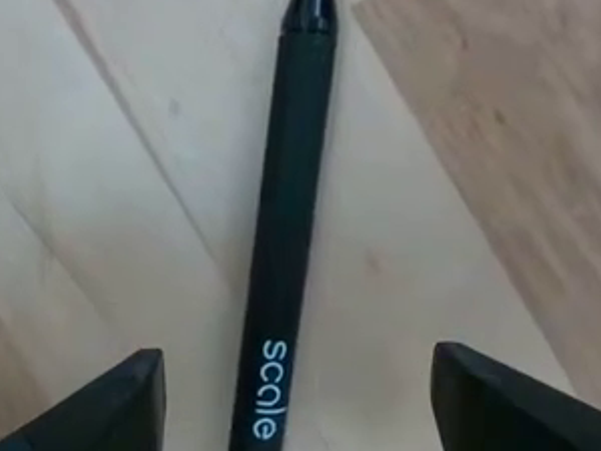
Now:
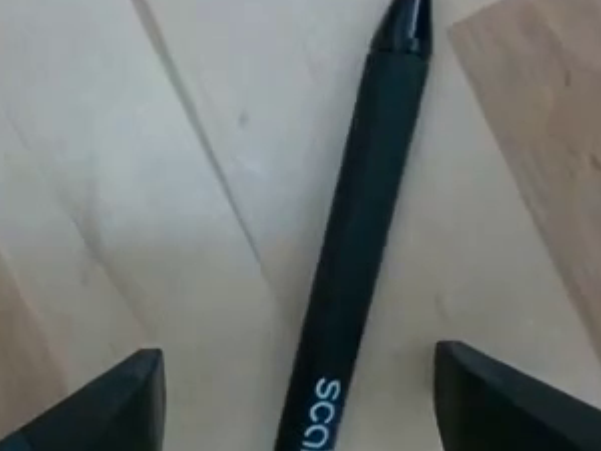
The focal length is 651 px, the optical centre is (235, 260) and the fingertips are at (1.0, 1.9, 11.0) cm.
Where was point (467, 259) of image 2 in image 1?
[392, 213]
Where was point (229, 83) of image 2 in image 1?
[157, 76]
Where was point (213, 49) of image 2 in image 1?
[139, 45]
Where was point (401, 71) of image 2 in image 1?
[311, 49]
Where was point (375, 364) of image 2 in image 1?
[316, 318]
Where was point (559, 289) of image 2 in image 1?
[478, 235]
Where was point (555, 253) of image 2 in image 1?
[470, 202]
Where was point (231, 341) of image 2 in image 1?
[183, 317]
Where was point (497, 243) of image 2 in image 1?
[417, 197]
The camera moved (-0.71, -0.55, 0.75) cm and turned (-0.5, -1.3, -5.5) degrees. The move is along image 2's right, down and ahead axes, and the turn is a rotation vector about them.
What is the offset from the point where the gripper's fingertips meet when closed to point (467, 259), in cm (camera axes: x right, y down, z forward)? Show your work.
In image 1: (392, 213)
Lens distortion: small
Without the rotation = (392, 213) rotated by (0.5, 1.3, 5.5) degrees = (412, 223)
Parallax in x = 412 - 467 = -55 px
Pixels from centre = 412 - 235 = 177 px
Depth = (focal length · move right - pixels from centre · move ahead) / parallax = (651 · (-0.71) - 177 · 0.75) / (-55) = (-462.21 - 132.75) / (-55) = -594.96 / (-55) = 10.8 cm
Right of the camera = (x - centre x) · depth / focal length = (467 - 235) · 10.8 / 651 = 3.8 cm
Down from the camera = (y - centre y) · depth / focal length = (259 - 260) · 10.8 / 651 = 0.0 cm
Offset = (right, down, depth) - fingertips = (3.8, 0.0, 10.8) - (1.0, 1.9, 11.0) = (2.8, -1.9, -0.2) cm
Between the fingers? no
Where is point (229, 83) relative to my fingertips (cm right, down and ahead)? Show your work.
In image 1: (157, 76)
Lens distortion: small
Without the rotation = (157, 76) rotated by (0.5, 1.3, 5.5) degrees = (190, 64)
Parallax in x = 190 - 229 = -39 px
Pixels from centre = 190 - 235 = -45 px
Depth = (focal length · move right - pixels from centre · move ahead) / parallax = (651 · (-0.71) - (-45) · 0.75) / (-39) = (-462.21 - (-33.75)) / (-39) = -428.46 / (-39) = 11.0 cm
Right of the camera = (x - centre x) · depth / focal length = (229 - 235) · 11.0 / 651 = -0.1 cm
Down from the camera = (y - centre y) · depth / focal length = (83 - 260) · 11.0 / 651 = -3.0 cm
Offset = (right, down, depth) - fingertips = (-0.1, -3.0, 11.0) - (1.0, 1.9, 11.0) = (-1.1, -4.9, 0.0) cm
Between the fingers? no
